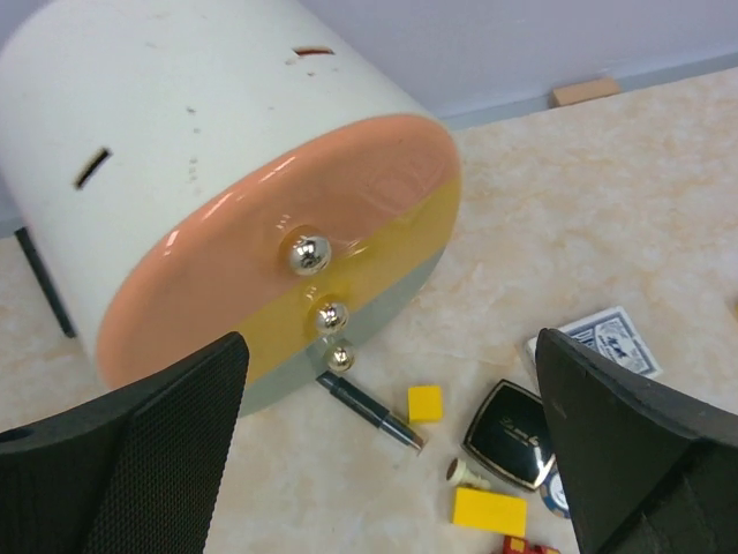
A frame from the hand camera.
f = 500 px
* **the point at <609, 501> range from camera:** 3.8 inches
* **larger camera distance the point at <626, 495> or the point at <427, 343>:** the point at <427, 343>
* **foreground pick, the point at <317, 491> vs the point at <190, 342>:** the point at <190, 342>
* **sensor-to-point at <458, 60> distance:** 19.2 inches
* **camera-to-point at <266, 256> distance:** 8.9 inches
